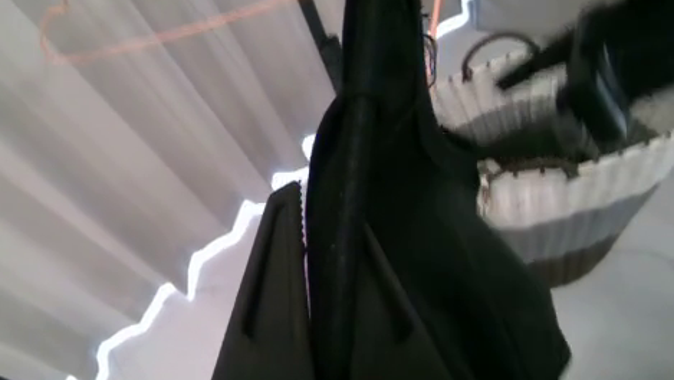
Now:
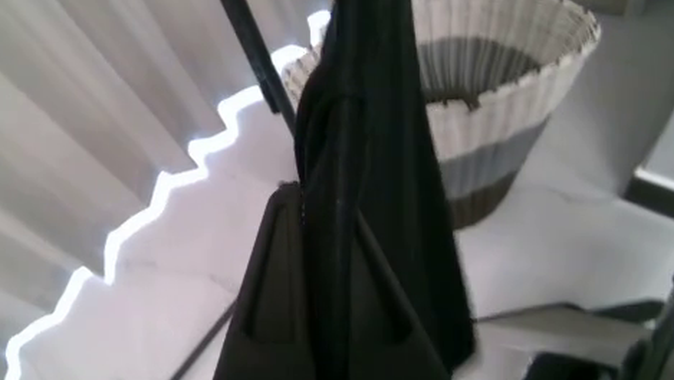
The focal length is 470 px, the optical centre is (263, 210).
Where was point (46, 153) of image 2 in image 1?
[150, 179]
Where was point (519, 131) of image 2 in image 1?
[622, 199]
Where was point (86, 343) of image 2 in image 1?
[169, 356]
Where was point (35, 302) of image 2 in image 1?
[125, 312]
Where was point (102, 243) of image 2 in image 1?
[187, 262]
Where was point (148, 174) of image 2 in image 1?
[233, 202]
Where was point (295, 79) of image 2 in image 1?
hidden
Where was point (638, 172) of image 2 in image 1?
out of view
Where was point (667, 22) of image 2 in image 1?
out of view
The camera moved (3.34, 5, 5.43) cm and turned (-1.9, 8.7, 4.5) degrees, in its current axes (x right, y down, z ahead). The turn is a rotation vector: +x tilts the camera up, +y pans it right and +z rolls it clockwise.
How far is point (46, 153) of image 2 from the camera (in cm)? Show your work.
Match in image 1: (150, 179)
Lens distortion: small
With the camera's turn undone = (150, 179) rotated by (1.9, -8.7, -4.5) degrees = (68, 174)
Shift in x = 68 − 46 = 22 px
Pixels from centre = 68 − 263 = -195 px
Depth = (focal length × move right − pixels from centre × move ahead) ÷ shift = (470 × 3.34 − (-195) × 5.43) ÷ 22 = (1569.8 − (-1058.85)) ÷ 22 = 2628.65 ÷ 22 = 119.5 cm
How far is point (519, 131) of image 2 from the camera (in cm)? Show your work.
Match in image 1: (622, 199)
Lens distortion: small
With the camera's turn undone = (622, 199) rotated by (1.9, -8.7, -4.5) degrees = (518, 162)
Shift in y = 162 − 131 = 31 px
Pixels from centre = 162 − 210 = -48 px
Depth = (focal length × move down − pixels from centre × move ahead) ÷ shift = (470 × 5 − (-48) × 5.43) ÷ 31 = (2350 − (-260.64)) ÷ 31 = 2610.64 ÷ 31 = 84.2 cm
